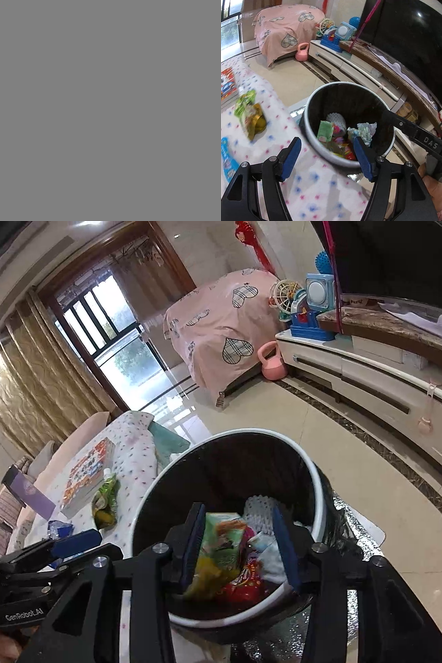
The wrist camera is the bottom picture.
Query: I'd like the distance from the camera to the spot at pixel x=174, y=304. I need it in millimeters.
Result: Somewhere near 1724 mm.
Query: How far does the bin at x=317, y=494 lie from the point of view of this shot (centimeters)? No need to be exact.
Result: Approximately 13 cm.
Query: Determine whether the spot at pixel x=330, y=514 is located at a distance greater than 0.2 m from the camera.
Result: No.
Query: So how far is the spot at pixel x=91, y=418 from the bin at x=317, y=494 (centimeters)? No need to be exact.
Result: They're about 225 cm apart.
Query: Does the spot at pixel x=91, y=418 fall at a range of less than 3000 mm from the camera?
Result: Yes.
